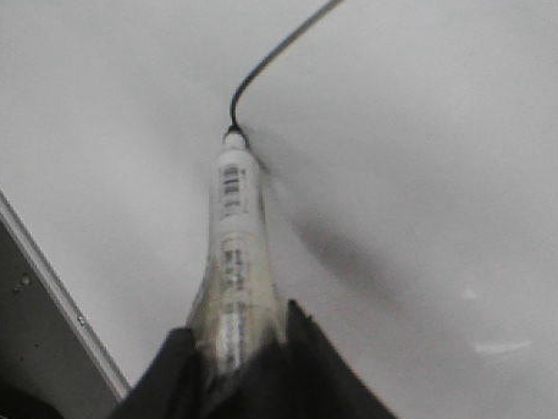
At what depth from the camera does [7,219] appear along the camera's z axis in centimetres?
33.5

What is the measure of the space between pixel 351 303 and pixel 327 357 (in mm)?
87

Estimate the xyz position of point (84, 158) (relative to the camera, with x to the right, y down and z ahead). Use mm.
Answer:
(-85, -22, 258)

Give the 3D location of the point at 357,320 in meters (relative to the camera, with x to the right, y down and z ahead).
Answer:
(0.023, 0.033, 0.183)

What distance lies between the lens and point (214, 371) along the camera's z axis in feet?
0.31

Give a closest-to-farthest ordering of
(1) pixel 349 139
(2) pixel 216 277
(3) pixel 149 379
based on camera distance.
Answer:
(3) pixel 149 379, (2) pixel 216 277, (1) pixel 349 139

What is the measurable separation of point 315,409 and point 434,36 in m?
0.10

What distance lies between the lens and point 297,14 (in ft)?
0.54

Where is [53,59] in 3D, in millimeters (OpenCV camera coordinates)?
(-96, -64, 251)

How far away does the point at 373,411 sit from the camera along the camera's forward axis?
82mm

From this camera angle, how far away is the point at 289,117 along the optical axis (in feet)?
0.58

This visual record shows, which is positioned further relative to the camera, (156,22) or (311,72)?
(156,22)

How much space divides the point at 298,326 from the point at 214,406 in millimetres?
30

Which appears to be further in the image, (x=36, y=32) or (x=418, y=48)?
(x=36, y=32)

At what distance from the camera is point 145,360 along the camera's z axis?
0.28 m

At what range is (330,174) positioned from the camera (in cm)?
17.4

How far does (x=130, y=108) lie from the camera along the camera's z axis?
226 millimetres

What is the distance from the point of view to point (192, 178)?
21.4 cm

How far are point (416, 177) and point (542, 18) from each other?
0.05 meters

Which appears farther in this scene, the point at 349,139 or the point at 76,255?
the point at 76,255

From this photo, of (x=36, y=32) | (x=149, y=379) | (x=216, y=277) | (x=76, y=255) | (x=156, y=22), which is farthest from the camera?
(x=76, y=255)

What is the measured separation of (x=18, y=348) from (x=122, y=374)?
77.3 cm

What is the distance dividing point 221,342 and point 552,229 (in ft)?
0.27
